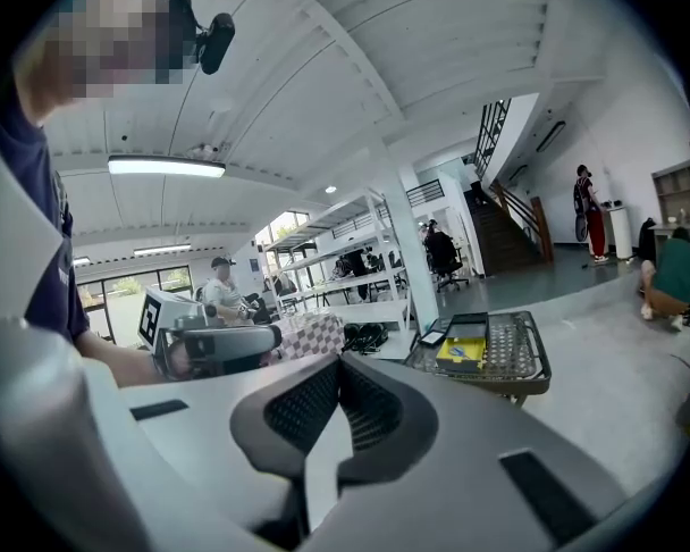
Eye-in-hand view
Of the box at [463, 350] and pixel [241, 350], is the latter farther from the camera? no
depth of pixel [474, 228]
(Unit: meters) roughly 2.709 m
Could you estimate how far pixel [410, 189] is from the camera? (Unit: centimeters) roughly 617.2 cm
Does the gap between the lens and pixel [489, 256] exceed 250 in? no
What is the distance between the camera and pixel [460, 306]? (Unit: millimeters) roughly 1997 mm
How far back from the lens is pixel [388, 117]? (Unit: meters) roughly 1.568 m
